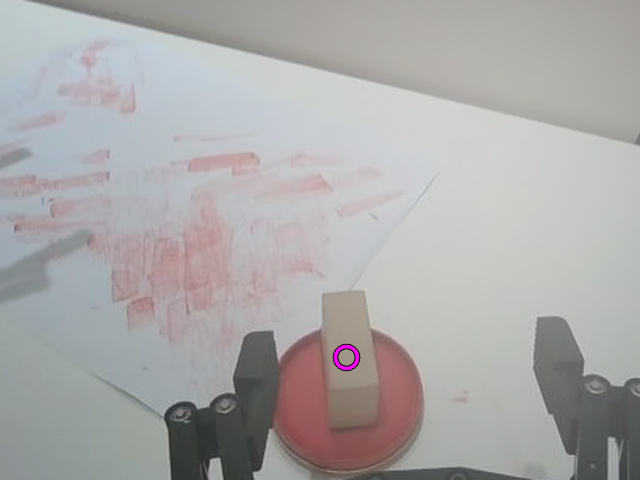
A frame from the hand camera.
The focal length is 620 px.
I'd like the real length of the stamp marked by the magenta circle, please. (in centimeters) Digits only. 5.3
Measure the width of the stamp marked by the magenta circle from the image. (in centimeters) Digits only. 1.9
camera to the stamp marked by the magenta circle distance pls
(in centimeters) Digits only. 23.4
